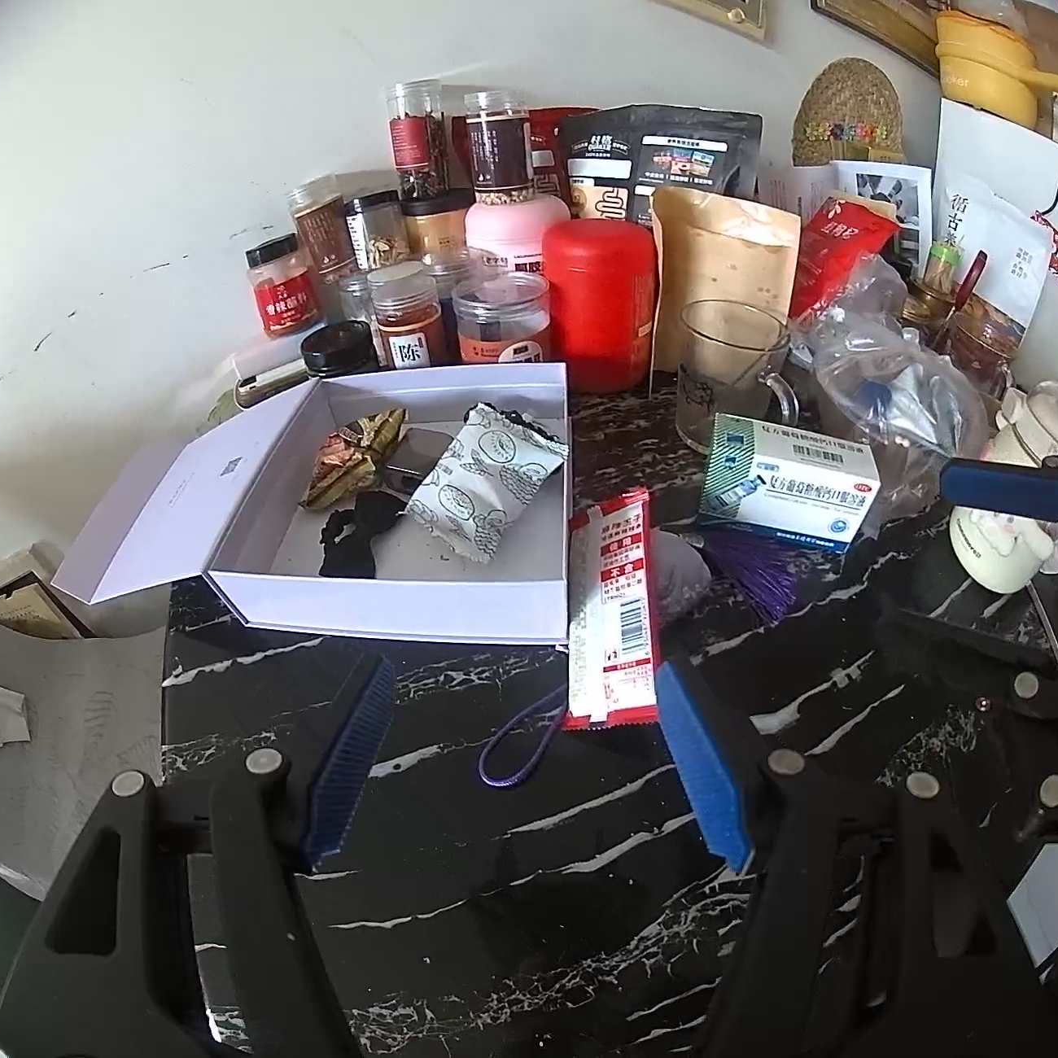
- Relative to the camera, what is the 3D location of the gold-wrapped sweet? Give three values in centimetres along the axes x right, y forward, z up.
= [-13.3, 36.3, 4.2]
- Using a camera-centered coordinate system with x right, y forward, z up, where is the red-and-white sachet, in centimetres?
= [4.6, 27.1, -4.6]
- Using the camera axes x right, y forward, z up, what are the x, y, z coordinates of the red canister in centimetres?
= [6.3, 40.0, 18.8]
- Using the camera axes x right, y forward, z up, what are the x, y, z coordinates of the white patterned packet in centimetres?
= [-2.8, 31.6, 2.2]
